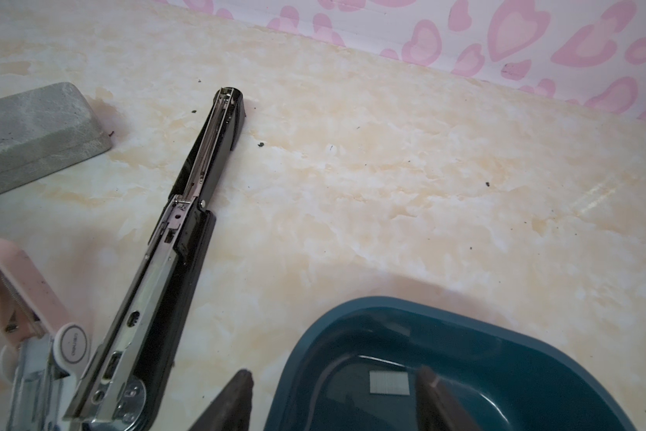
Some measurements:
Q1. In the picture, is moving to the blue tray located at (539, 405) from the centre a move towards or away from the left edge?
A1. away from

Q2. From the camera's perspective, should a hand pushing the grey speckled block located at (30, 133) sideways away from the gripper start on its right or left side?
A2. right

